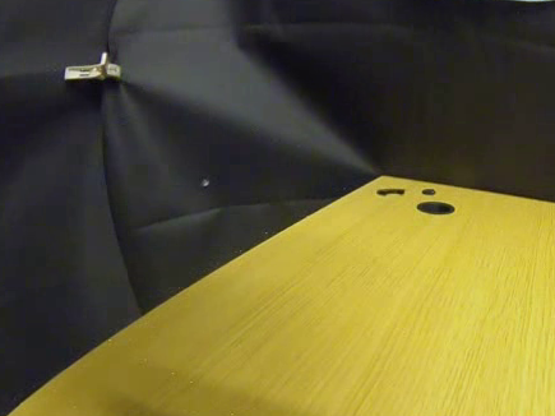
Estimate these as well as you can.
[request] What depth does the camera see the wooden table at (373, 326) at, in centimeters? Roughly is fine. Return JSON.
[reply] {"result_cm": 28}
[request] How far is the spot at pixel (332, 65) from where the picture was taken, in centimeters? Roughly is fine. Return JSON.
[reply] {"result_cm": 64}
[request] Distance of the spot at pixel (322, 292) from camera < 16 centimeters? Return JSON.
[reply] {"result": false}
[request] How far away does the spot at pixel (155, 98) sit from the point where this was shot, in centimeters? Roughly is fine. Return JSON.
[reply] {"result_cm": 69}
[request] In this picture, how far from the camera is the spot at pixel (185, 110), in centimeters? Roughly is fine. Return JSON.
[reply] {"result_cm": 71}
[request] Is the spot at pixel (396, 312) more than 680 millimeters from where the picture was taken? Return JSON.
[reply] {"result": false}
